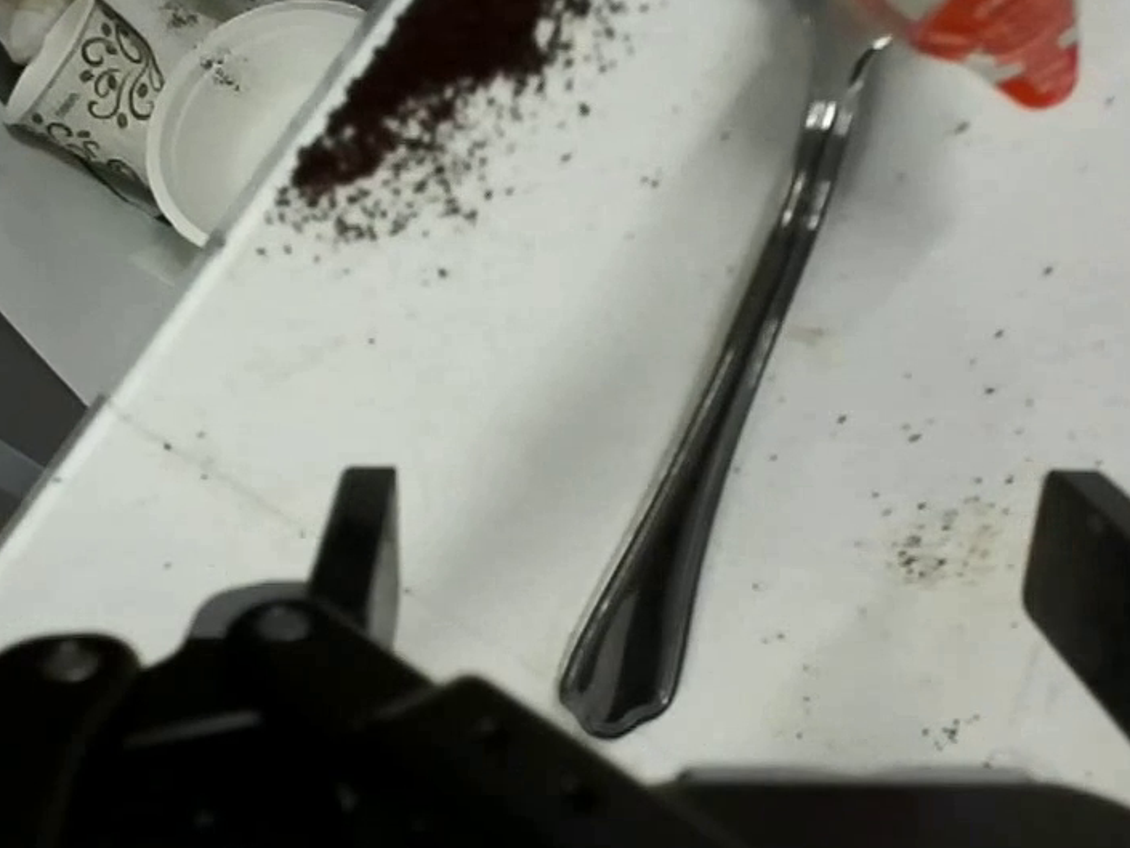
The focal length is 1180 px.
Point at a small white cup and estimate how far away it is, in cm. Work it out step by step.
Location: (87, 90)
Edges: (70, 152), (134, 30)
Size in the image = √((134 - 70)² + (152 - 30)²) = 138 px
Real size ≈ 7.7 cm
Depth = focal length · real size / size in the image = 1180 · 7.7 / 138 = 65.8 cm
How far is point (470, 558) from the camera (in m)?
0.209
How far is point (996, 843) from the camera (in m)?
0.088
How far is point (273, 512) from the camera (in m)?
0.202
